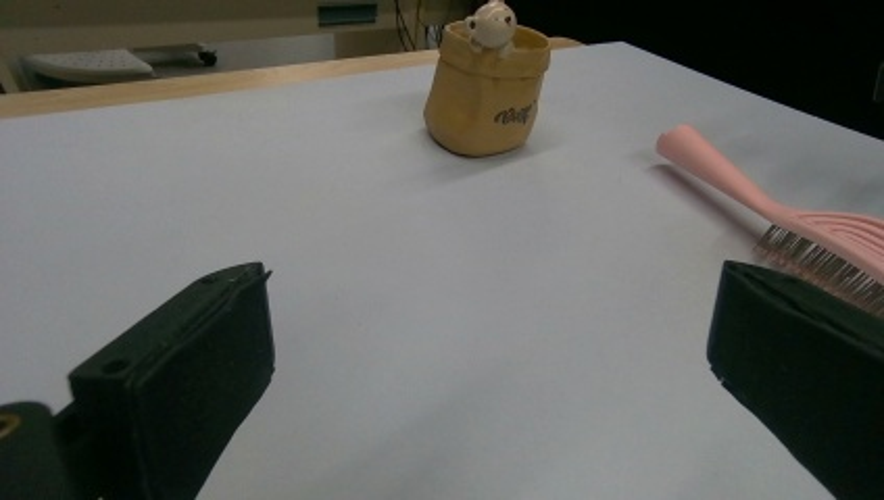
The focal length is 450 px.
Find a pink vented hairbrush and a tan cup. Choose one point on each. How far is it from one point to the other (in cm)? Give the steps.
Pink vented hairbrush: at (824, 244), depth ≈ 25.7 cm
Tan cup: at (480, 109), depth ≈ 30.8 cm
Offset across the image ≈ 21.4 cm
Depth offset = 30.8 - 25.7 = 5.1 cm
Distance = sqrt(offset across the image^2 + depth offset^2) = sqrt(21.4^2 + 5.1^2) = 22.0 cm
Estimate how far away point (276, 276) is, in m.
0.218
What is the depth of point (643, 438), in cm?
17.7
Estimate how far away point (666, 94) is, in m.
0.507
